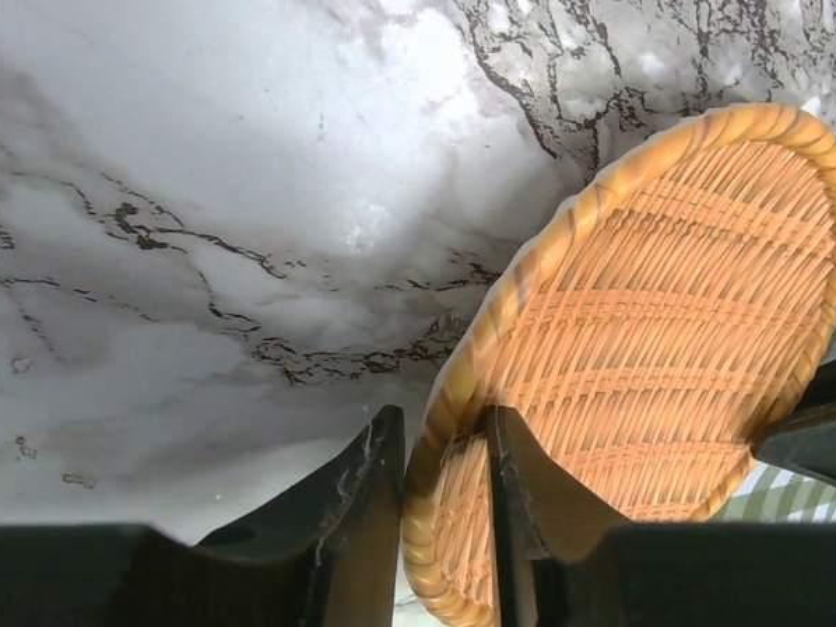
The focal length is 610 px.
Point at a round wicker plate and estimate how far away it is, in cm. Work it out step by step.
Position in the image: (649, 335)
Opposite edges: (451, 625), (804, 114)
Size in pixels = √((804 - 451)² + (625 - 114)²) = 621 px
Physical size ≈ 16.8 cm
Depth = focal length · physical size / size in pixels = 610 · 16.8 / 621 = 16.5 cm
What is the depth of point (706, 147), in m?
0.141
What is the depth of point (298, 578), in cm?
4.8
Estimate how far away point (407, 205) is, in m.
0.124
